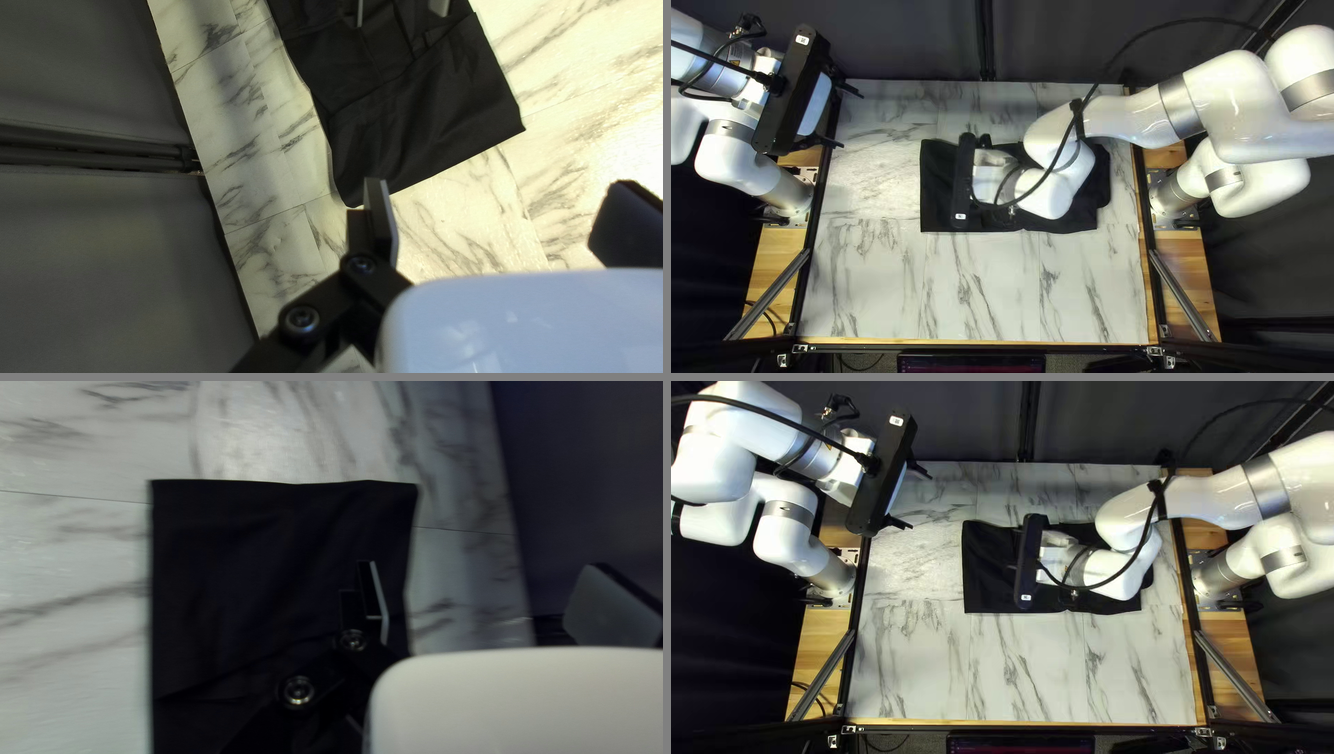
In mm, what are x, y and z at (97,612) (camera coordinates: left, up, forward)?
(163, -32, 266)

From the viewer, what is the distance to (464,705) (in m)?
0.07

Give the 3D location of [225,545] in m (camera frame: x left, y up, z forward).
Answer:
(0.079, 0.020, 0.303)

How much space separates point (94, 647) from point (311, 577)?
17.9 cm

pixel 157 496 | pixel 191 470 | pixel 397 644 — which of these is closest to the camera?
pixel 157 496

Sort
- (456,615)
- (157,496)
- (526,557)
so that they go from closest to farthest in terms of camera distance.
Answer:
(157,496) < (456,615) < (526,557)

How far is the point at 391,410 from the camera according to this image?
0.47m

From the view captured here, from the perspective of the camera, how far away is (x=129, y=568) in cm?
28.2

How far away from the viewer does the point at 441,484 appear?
48.7 cm

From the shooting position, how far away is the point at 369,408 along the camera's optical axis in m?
0.45

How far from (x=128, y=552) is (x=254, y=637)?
0.393 ft

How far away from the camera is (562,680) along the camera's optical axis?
73 mm

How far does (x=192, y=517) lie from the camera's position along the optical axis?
0.30 meters

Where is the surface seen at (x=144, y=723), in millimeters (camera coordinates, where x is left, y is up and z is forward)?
(129, -112, 266)

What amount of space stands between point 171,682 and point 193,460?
0.624ft

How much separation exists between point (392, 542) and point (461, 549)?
0.15 metres

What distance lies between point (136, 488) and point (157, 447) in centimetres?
4.3

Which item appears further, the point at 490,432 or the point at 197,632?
the point at 490,432

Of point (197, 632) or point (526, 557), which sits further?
point (526, 557)

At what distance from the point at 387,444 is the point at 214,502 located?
244 mm

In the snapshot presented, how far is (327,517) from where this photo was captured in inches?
13.66

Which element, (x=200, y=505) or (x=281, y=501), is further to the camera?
(x=281, y=501)

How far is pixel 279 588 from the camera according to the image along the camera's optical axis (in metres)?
0.32
